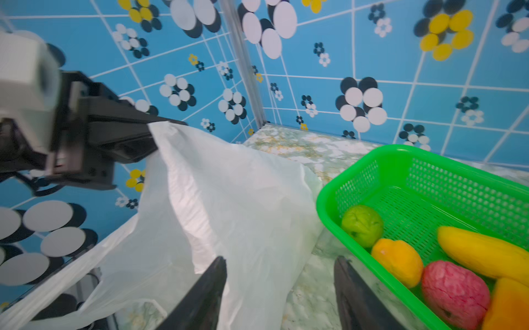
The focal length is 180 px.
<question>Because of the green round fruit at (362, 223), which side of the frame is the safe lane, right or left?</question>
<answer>Left</answer>
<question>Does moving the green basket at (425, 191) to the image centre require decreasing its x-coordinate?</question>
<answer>Yes</answer>
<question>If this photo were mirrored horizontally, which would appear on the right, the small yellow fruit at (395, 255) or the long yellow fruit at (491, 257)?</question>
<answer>The small yellow fruit</answer>
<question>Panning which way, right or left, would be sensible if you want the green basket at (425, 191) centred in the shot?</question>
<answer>Right</answer>
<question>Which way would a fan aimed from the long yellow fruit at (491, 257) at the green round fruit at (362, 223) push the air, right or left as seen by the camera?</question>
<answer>Left</answer>
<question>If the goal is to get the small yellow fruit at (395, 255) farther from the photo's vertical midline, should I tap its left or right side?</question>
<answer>Left</answer>
